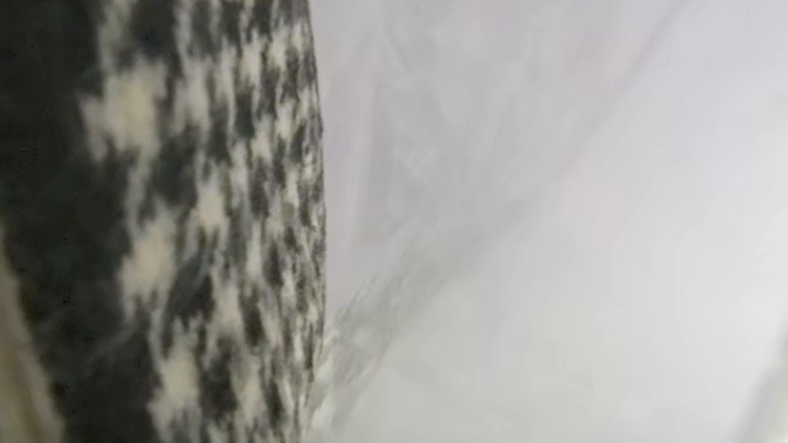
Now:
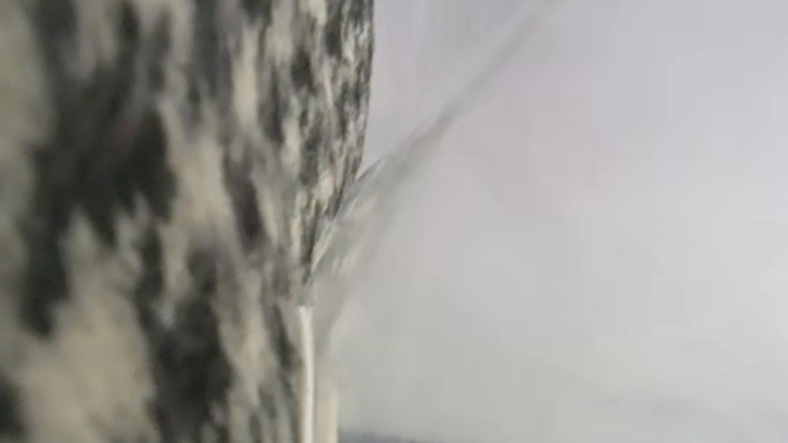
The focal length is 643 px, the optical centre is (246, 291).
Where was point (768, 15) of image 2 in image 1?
[627, 168]
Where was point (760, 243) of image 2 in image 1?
[666, 350]
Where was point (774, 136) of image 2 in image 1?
[654, 260]
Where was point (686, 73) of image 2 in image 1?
[575, 215]
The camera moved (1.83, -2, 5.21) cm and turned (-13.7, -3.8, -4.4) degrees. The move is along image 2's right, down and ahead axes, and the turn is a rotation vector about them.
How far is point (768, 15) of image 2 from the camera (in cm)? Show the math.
In image 1: (627, 168)
Lens distortion: small, but non-square pixels can throw off triangulation
Depth by eye ≈ 38.3 cm
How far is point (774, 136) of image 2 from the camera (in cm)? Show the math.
In image 1: (654, 260)
Lens distortion: small, but non-square pixels can throw off triangulation
Depth by eye ≈ 41.6 cm
